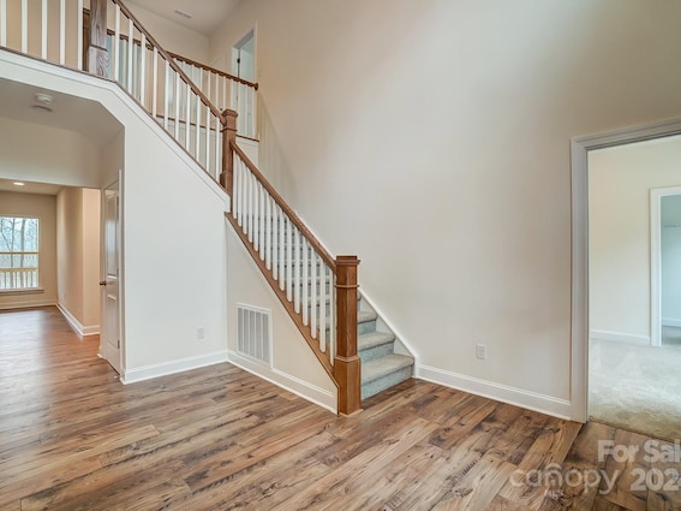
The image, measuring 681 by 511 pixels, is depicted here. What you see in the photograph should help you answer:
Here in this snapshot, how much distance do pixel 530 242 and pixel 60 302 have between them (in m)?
9.39

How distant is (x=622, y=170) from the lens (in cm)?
481

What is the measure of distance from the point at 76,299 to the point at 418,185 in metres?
6.18

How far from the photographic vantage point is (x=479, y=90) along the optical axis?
2994 millimetres

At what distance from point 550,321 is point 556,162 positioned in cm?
118

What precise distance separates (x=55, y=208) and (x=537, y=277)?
10.2 metres

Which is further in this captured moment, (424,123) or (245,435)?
(424,123)

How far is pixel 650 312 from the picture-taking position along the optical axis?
14.9 ft

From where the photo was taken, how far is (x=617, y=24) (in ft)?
7.66

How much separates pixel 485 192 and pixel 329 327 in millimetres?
1751

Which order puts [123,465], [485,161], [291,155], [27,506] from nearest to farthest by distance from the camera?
[27,506]
[123,465]
[485,161]
[291,155]

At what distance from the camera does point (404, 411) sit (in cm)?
272

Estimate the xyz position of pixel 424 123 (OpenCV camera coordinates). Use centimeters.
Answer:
(80, -126, 336)

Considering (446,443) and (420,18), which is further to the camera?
(420,18)

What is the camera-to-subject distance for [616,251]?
4.81 metres

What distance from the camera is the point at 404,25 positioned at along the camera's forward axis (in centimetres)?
349

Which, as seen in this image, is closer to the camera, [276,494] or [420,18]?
[276,494]

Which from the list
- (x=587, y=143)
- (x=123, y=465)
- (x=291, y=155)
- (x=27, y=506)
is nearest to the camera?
(x=27, y=506)

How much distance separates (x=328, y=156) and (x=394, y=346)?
7.74ft

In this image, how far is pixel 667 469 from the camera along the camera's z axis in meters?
2.01

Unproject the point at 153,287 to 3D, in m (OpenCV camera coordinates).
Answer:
(-1.88, 0.33, 3.51)

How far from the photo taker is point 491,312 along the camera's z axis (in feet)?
9.69

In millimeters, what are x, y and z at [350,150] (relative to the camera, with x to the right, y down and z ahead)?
(108, -1201, 4060)
